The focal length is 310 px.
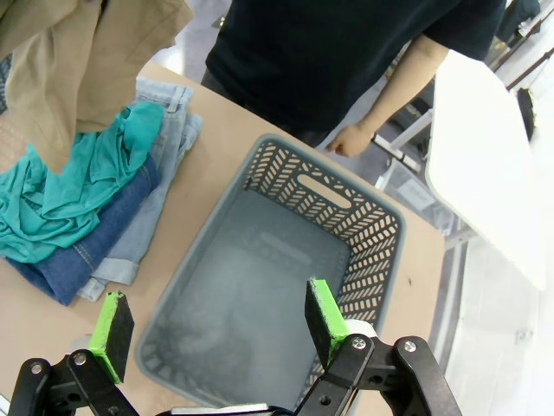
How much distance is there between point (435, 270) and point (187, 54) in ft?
6.060

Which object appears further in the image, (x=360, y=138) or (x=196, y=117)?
(x=360, y=138)

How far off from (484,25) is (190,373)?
68.4 cm

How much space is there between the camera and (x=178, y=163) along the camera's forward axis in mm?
435

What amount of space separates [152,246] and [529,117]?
2.250 metres

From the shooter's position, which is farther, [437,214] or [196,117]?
[437,214]

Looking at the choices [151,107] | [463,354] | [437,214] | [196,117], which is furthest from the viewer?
[437,214]

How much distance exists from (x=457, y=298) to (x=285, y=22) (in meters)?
1.816

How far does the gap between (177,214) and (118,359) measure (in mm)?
340

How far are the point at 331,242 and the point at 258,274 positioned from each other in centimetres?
13.0

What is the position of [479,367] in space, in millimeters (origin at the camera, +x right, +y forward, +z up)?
(1008, 1213, -761)

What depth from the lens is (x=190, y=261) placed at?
0.302 m

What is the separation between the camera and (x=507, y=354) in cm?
109.2

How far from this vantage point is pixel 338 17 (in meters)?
0.405

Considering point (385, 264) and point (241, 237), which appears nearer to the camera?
point (385, 264)

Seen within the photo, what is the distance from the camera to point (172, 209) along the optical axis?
42.6cm

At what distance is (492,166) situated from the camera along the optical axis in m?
0.823

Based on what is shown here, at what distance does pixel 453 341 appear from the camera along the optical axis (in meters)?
1.502

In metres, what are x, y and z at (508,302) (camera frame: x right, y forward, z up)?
(1.193, 1.270, -0.450)

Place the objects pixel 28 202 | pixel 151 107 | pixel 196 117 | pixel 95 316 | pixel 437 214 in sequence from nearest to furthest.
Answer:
pixel 28 202 → pixel 95 316 → pixel 151 107 → pixel 196 117 → pixel 437 214

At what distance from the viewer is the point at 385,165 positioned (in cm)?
186.9

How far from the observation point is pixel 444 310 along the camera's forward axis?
1.610 metres

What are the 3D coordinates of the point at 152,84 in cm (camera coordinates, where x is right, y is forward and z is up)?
(-19.5, 43.4, 20.3)
